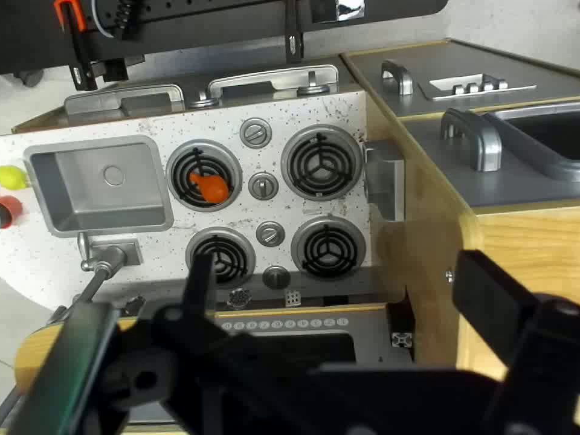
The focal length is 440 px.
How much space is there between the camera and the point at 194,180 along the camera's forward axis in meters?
0.72

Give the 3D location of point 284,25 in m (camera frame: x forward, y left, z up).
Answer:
(0.515, 0.007, 0.223)

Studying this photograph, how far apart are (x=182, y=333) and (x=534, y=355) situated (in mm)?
75

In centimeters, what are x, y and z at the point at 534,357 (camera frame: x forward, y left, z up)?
(9.0, -4.8, -2.7)

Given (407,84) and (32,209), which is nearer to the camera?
(407,84)

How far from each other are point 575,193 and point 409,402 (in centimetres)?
28.2

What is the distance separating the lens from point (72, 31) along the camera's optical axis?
0.50 m

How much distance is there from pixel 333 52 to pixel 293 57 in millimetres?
730

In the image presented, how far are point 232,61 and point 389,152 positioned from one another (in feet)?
2.76

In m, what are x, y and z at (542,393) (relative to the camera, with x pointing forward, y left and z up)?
(0.080, -0.044, -0.031)

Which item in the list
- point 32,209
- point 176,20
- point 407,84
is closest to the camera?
point 176,20

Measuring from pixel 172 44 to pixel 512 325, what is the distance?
1.697 ft

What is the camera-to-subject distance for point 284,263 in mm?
820

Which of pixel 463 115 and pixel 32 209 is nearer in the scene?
pixel 463 115

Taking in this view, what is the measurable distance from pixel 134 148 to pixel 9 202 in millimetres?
254

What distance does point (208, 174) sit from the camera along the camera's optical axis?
0.74m

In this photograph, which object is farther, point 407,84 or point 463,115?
point 407,84

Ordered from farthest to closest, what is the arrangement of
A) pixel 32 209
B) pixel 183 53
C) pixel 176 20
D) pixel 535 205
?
pixel 183 53
pixel 32 209
pixel 176 20
pixel 535 205

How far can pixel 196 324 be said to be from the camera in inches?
4.26

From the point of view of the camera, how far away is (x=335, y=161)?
0.73m

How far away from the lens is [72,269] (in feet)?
2.80

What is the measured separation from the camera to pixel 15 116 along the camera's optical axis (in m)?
1.31

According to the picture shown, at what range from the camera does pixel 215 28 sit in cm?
52.2
